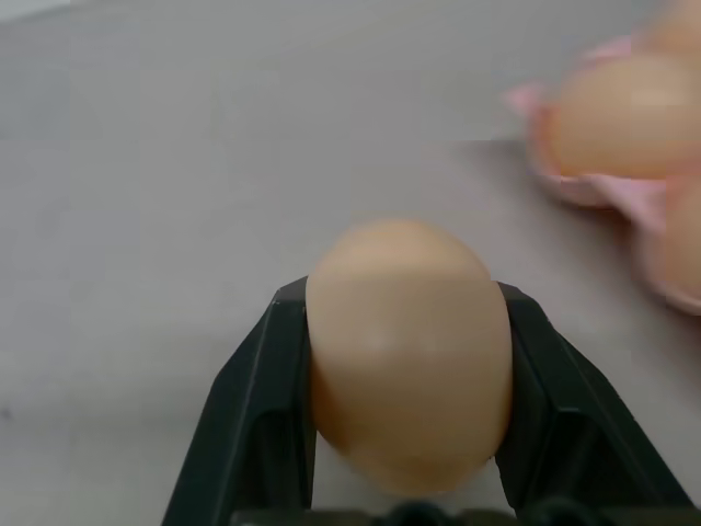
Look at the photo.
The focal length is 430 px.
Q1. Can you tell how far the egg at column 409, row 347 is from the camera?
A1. It's 6.5cm away.

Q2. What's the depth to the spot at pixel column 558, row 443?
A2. I'd say 6.1cm.

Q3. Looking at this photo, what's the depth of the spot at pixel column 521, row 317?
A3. Depth: 7.5cm.

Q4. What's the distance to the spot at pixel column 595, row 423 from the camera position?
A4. Roughly 5.9cm from the viewpoint.

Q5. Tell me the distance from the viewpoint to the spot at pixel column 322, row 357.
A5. Maybe 6.8cm.

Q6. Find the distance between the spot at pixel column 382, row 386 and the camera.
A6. 6.5cm.

